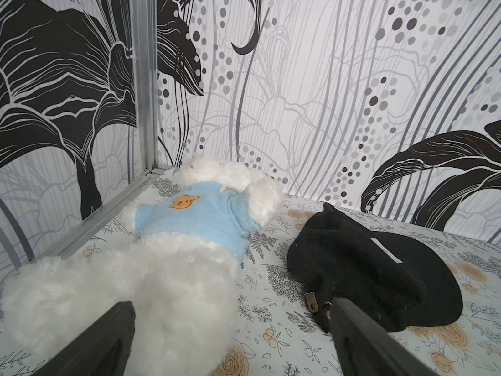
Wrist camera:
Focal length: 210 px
Q: How much do the fingers need to go left or right to get in line with the black cap? I need it in centimetres. Reply in plain English.
A: Close to 16.4 cm right.
Q: Along the gripper's axis, how far is the black cap ahead of the jaws? I need it in centimetres. Reply in plain English.
A: Around 10.3 cm to go.
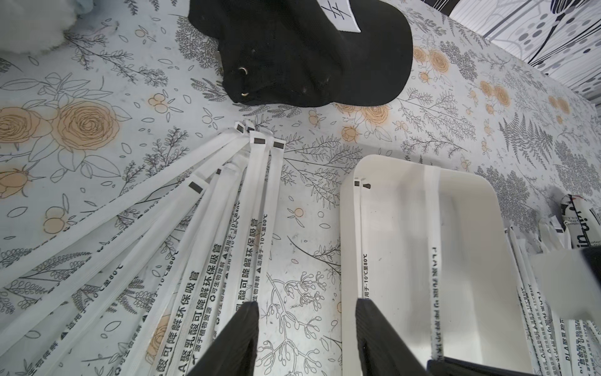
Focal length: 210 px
Q: How much do the fingers need to go left or right to get in line with the black cap at (293, 61)? I need it in centimetres. Reply in plain English.
A: Close to 0.9 cm left.
Q: Along the gripper's axis, how far is the black cap at (293, 61) ahead of the jaws? I need it in centimetres. Reply in plain English.
A: Around 16.4 cm to go.
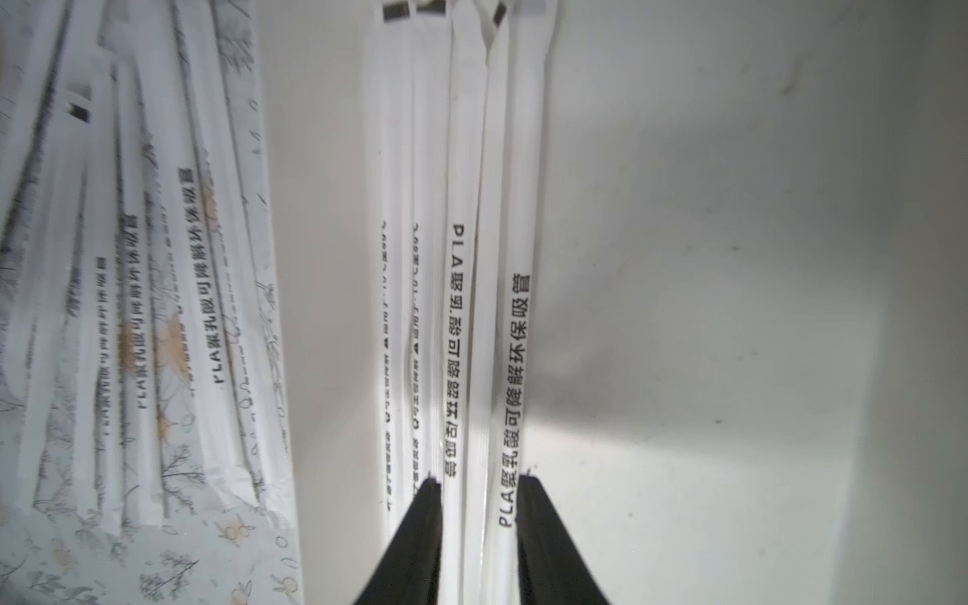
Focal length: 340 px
Q: How much do the fingers need to go left or right to get in line with the printed white tube at (163, 89)? I need it in centimetres. Reply in plain English.
A: Close to 13.9 cm left.
Q: Along the gripper's axis, how far is the printed white tube at (163, 89) ahead of the jaws? I need it in centimetres. Reply in plain English.
A: Around 10.7 cm to go.
